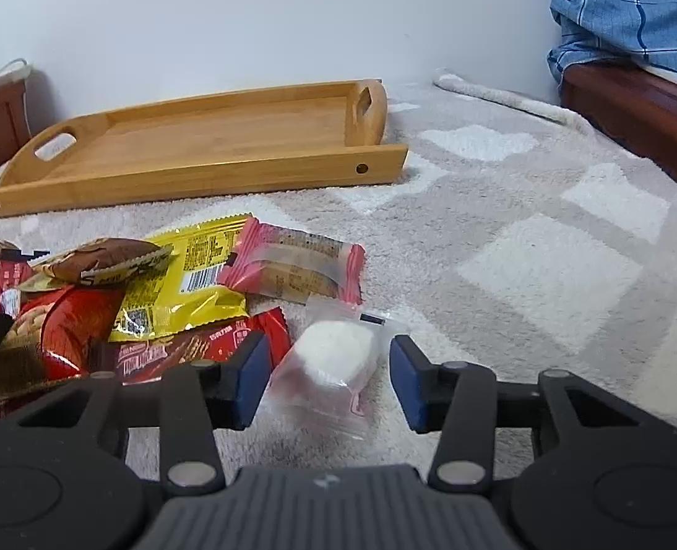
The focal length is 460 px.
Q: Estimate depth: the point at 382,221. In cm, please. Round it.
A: 28 cm
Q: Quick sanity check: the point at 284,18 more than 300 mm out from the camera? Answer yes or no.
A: yes
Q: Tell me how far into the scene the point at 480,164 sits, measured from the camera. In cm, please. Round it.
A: 34 cm
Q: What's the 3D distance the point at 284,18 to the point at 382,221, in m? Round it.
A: 0.55 m
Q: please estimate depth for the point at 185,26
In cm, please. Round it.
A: 66 cm
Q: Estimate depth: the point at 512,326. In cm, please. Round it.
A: 20 cm
